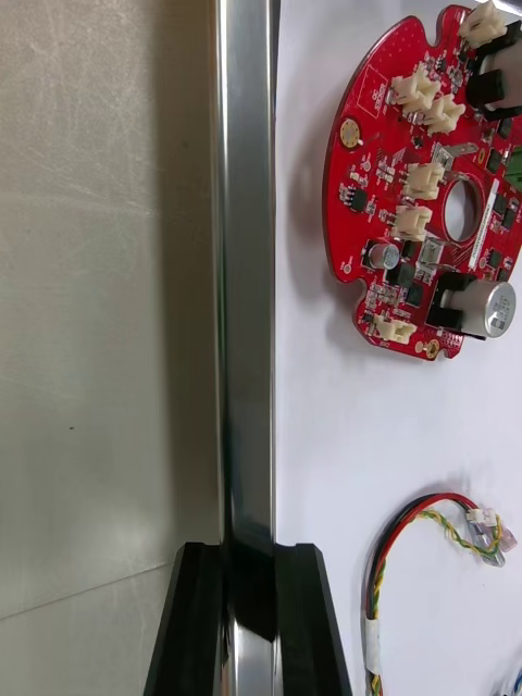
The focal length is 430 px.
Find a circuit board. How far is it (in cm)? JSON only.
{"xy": [370, 148], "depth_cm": 10.8}
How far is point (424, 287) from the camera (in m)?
0.127
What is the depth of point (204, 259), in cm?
10.6
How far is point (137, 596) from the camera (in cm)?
11.4
